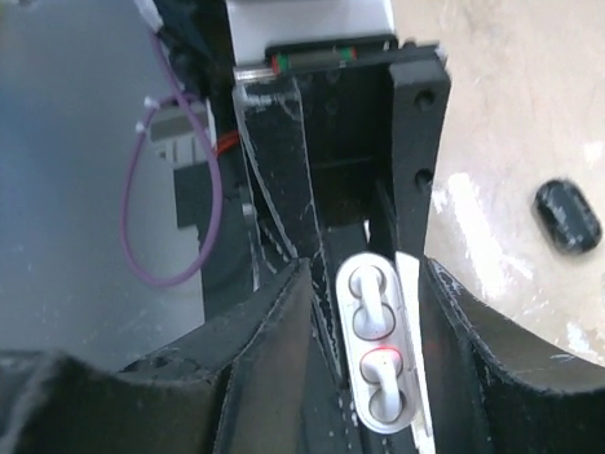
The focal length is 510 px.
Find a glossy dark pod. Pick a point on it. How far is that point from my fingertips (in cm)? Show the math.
Where the fingertips would meet: pixel (362, 268), depth ≈ 14.9 cm
Glossy dark pod: pixel (568, 217), depth ≈ 40.8 cm
Ahead = object depth − fingertip depth = 40.8 − 14.9 = 25.9 cm
Right of the fingertips ≈ 16.3 cm
Down from the fingertips ≈ -0.9 cm
Total distance = √(ahead² + right² + down²) = √(25.9² + 16.3² + (-0.9)²) = 30.6 cm
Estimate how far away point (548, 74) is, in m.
0.50
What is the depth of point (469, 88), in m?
0.50
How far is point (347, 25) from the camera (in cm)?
18.2
